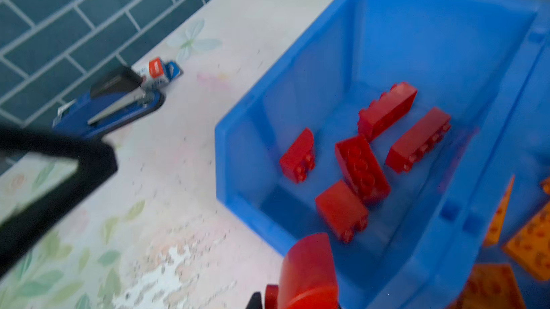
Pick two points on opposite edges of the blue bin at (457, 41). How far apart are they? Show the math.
True size ≈ 17.4 cm
Edges: (305, 32), (499, 198)
Apparent size = sqrt((499 - 305)^2 + (198 - 32)^2) = 255 px
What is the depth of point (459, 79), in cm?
22.8
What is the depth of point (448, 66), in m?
0.226
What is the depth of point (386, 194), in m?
0.214
